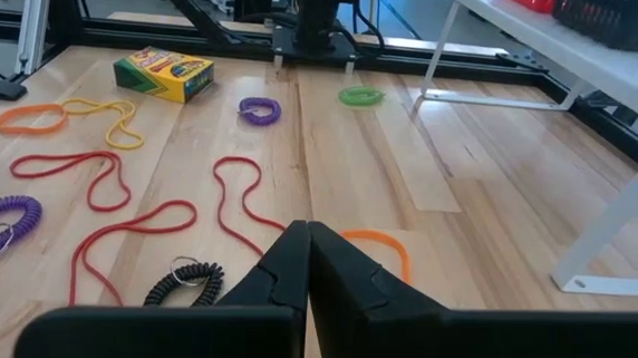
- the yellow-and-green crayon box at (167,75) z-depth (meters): 0.415
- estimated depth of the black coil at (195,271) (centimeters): 23.2
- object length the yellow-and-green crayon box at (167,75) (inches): 4.4
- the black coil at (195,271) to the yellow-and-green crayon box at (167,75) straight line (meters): 0.265
